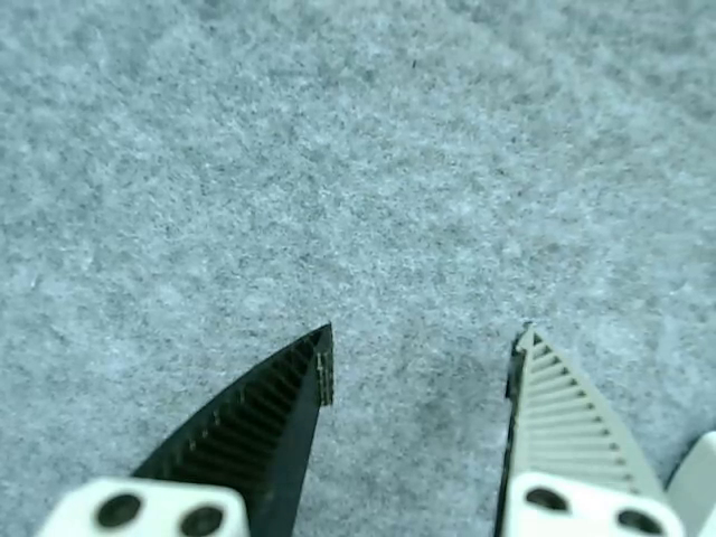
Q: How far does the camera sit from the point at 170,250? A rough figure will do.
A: 13 centimeters
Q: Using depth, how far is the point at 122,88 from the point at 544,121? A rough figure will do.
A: 10 centimeters
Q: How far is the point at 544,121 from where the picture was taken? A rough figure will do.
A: 13 centimeters
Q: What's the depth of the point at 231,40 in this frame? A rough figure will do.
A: 12 centimeters
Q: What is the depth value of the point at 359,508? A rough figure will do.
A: 16 centimeters
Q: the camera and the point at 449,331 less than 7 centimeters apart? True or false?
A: false
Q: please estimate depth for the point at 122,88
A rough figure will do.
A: 12 centimeters
